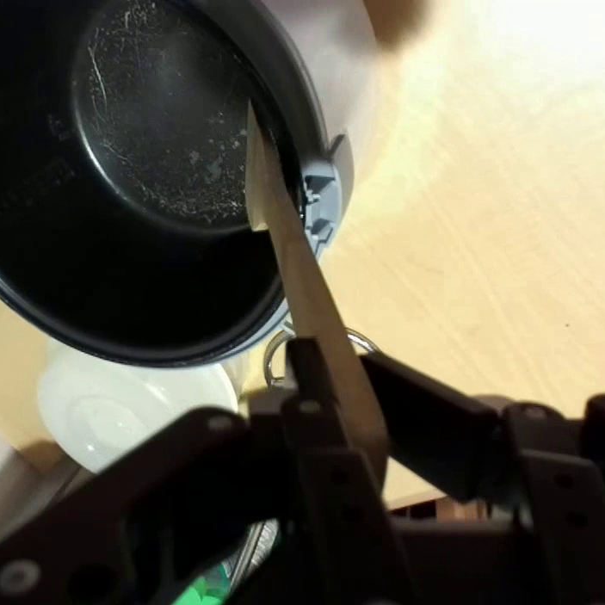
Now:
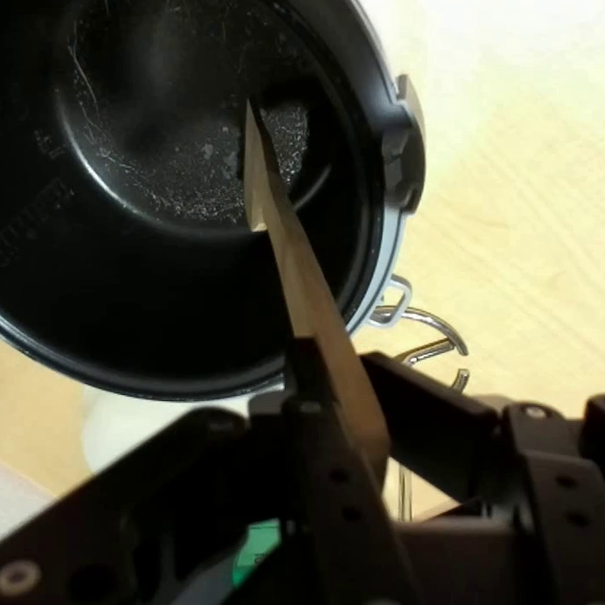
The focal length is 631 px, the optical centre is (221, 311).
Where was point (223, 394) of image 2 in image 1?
[165, 364]
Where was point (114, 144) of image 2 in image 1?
[115, 137]
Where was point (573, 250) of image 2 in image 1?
[495, 307]
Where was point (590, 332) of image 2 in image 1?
[499, 382]
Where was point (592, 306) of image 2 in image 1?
[504, 360]
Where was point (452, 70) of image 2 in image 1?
[416, 131]
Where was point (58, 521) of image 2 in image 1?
on the gripper
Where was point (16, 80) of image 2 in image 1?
[39, 64]
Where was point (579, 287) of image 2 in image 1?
[495, 340]
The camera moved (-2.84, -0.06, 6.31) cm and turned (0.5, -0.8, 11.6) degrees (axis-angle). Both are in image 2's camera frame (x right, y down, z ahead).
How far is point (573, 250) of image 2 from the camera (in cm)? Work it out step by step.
In image 1: (495, 307)
Lens distortion: small
Without the rotation = (495, 307) rotated by (-0.5, 0.8, -11.6) degrees = (499, 256)
Shift in x = 499 - 573 = -74 px
Pixels from centre = 499 - 221 = 278 px
Depth = (focal length * move right - pixels from centre * move ahead) / shift = (631 * (-2.84) - 278 * 6.31) / (-74) = (-1792.04 - 1754.18) / (-74) = -3546.22 / (-74) = 47.9 cm
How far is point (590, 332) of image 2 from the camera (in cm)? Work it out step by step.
In image 1: (499, 382)
Lens distortion: small
Without the rotation = (499, 382) rotated by (-0.5, 0.8, -11.6) degrees = (519, 329)
Shift in x = 519 - 590 = -71 px
Pixels from centre = 519 - 221 = 298 px
Depth = (focal length * move right - pixels from centre * move ahead) / shift = (631 * (-2.84) - 298 * 6.31) / (-71) = (-1792.04 - 1880.38) / (-71) = -3672.42 / (-71) = 51.7 cm
